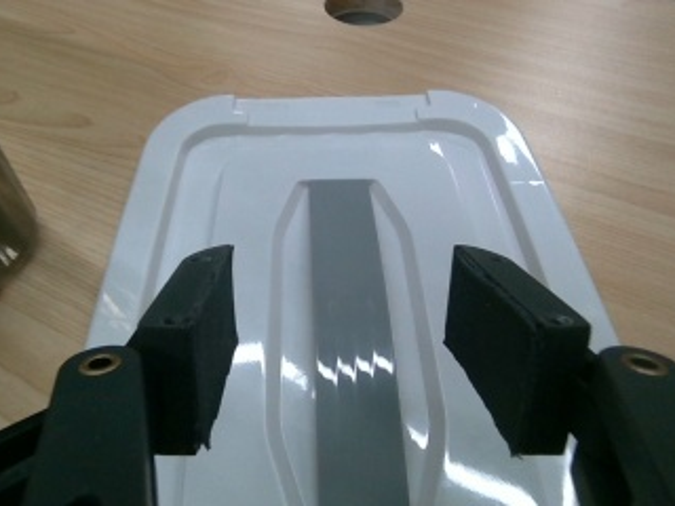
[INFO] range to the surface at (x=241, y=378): 148 mm
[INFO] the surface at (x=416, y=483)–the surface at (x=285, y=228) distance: 101 mm
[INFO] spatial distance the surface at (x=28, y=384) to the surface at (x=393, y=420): 121 mm
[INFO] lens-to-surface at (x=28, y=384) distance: 146 mm
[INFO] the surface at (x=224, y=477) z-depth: 131 mm
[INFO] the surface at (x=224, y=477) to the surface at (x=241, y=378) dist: 30 mm
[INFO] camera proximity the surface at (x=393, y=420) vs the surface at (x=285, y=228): The surface at (x=393, y=420)
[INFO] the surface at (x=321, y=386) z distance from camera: 149 mm
